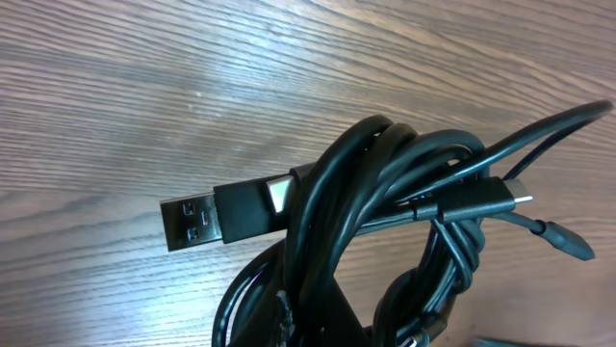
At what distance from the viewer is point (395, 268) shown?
0.325 metres

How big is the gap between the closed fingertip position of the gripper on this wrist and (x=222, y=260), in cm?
18.4

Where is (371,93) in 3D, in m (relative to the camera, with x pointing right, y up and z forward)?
(0.053, 0.068, 0.266)

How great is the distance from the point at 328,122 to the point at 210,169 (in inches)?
4.00

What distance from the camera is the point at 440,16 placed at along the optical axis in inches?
10.57

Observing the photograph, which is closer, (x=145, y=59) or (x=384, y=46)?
(x=145, y=59)

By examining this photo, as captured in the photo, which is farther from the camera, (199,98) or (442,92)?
(442,92)

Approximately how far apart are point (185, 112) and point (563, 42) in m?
0.378

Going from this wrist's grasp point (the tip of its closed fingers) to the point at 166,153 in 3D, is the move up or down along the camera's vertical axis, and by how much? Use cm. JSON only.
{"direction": "up", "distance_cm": 4.8}

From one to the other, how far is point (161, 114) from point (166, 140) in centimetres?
1.8

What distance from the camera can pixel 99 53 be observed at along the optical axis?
19.7 cm

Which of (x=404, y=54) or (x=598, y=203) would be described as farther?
(x=598, y=203)

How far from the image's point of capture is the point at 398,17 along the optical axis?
0.842 feet

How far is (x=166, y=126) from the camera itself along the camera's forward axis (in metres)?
0.221

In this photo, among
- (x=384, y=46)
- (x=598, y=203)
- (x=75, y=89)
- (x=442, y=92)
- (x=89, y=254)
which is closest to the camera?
(x=75, y=89)

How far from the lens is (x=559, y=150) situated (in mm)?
362

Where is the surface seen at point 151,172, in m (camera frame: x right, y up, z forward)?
(-0.114, 0.001, 0.225)

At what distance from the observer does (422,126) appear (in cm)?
29.2

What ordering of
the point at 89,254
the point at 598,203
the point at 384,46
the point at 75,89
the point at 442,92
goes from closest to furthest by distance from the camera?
the point at 75,89, the point at 89,254, the point at 384,46, the point at 442,92, the point at 598,203

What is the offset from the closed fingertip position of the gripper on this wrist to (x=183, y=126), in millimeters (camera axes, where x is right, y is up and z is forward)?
(-89, 68, 129)

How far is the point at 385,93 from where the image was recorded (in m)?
0.270

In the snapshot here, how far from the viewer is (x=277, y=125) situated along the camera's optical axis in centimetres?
24.7

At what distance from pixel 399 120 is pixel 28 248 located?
0.300m

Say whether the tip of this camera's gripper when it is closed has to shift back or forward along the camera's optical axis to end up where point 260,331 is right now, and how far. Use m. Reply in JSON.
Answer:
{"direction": "back", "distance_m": 0.036}

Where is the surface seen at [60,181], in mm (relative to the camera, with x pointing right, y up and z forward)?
(-167, -5, 208)

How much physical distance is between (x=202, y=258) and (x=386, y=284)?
189mm

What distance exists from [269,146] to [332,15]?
0.363 feet
